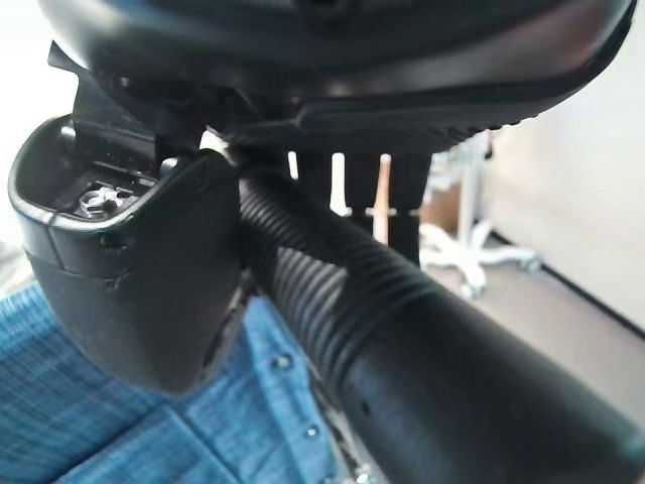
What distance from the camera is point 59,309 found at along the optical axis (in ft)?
0.218

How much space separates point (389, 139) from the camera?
0.076 meters

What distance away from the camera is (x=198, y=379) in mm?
85

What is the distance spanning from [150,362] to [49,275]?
2.8 centimetres

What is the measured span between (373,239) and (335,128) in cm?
2.9

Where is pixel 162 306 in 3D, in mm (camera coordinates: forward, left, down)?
(67, 35, 12)

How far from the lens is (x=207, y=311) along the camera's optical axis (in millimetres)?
79

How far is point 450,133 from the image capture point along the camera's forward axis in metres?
0.073

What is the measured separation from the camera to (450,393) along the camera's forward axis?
0.049 meters

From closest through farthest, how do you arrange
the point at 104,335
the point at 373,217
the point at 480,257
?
the point at 104,335 → the point at 373,217 → the point at 480,257

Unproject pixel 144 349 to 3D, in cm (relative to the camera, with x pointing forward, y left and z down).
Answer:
(6.9, 4.1, 2.2)

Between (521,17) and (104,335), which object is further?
(104,335)

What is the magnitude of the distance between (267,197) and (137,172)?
0.034 meters

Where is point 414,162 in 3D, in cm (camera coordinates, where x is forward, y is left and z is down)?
(11.5, -3.6, -3.4)

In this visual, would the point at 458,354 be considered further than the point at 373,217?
No

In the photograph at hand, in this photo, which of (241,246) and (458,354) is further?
(241,246)

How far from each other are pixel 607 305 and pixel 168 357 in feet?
3.648

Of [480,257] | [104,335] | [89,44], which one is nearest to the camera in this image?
[89,44]

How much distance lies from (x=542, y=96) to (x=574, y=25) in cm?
1.2

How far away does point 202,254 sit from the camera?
0.231 ft

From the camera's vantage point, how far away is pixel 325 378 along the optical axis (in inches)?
2.44

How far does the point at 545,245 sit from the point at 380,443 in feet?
3.663

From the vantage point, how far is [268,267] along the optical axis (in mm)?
76
